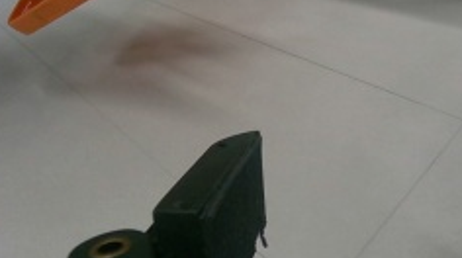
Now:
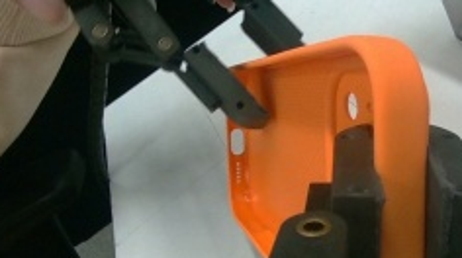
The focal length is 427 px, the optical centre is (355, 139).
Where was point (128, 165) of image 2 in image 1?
out of view
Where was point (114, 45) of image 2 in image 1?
moved
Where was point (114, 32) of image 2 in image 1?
out of view
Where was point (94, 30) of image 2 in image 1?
out of view
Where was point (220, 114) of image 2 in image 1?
[38, 40]
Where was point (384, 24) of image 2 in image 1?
out of view
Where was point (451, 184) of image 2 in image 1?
on the gripper
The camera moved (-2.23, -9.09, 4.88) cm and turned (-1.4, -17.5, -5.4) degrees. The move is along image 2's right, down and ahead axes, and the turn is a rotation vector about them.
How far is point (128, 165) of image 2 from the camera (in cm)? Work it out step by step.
In image 1: out of view, so can't triangulate
Estimated depth ~ 38.3 cm
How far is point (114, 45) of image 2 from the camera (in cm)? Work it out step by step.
In image 1: it moved, so can't triangulate
Estimated depth ~ 15.4 cm
